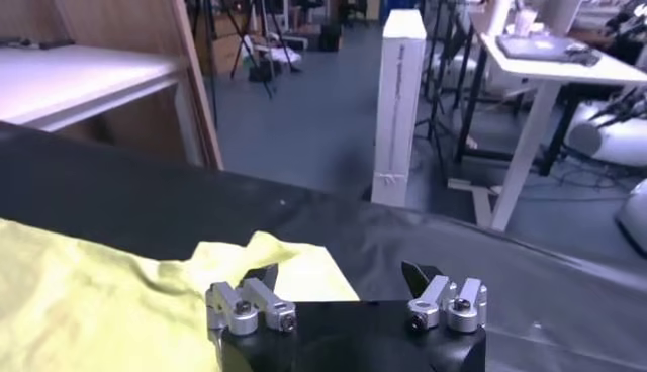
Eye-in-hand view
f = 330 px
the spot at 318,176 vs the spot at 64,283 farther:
The spot at 318,176.
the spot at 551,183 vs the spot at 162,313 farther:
The spot at 551,183.
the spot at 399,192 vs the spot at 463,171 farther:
The spot at 463,171.
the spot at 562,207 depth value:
5.3 ft.
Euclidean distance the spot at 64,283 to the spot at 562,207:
6.3 ft.
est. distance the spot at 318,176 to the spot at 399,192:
2.6 ft.
